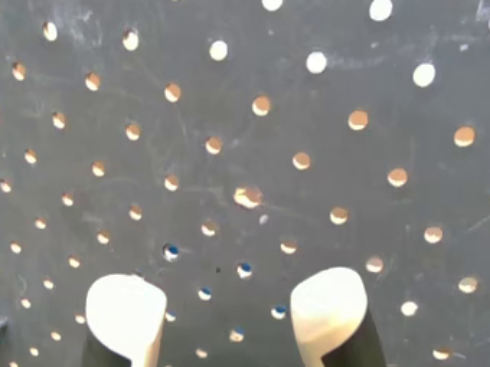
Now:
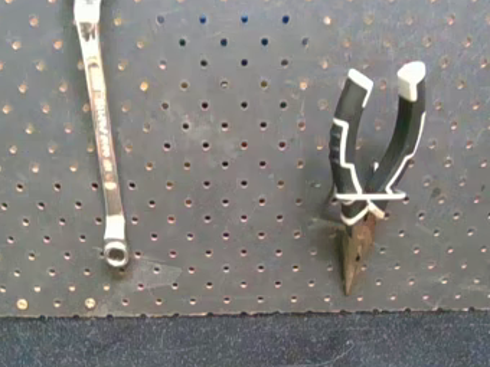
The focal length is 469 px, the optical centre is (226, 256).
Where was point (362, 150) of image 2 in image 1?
out of view
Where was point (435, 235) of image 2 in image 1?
out of view
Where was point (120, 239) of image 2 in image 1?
out of view
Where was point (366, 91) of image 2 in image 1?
out of view
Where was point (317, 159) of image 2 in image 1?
out of view
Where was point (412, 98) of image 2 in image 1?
out of view
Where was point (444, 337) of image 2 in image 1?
out of view
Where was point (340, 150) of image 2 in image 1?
out of view
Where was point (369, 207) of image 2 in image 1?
out of view
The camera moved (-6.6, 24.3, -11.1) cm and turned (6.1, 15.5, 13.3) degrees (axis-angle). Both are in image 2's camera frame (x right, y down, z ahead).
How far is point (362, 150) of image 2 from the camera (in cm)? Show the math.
In image 1: out of view, so can't triangulate
Depth ≈ 31.9 cm
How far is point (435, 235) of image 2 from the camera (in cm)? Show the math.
In image 1: out of view, so can't triangulate
Depth ≈ 34.2 cm
